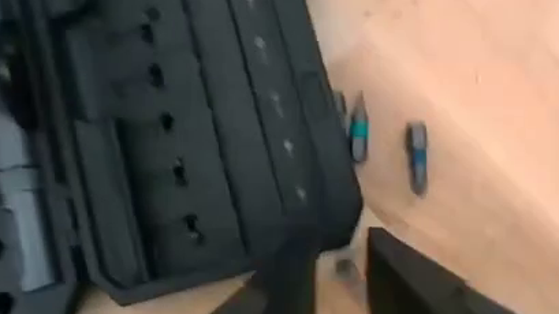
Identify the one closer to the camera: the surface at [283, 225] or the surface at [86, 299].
The surface at [283, 225].

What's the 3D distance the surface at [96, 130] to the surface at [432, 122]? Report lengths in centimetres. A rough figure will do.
11 centimeters.

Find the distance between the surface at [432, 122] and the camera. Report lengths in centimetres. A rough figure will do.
15 centimeters.

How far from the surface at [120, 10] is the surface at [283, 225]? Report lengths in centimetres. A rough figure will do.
8 centimeters.

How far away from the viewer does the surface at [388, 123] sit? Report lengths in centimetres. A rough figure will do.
16 centimeters.

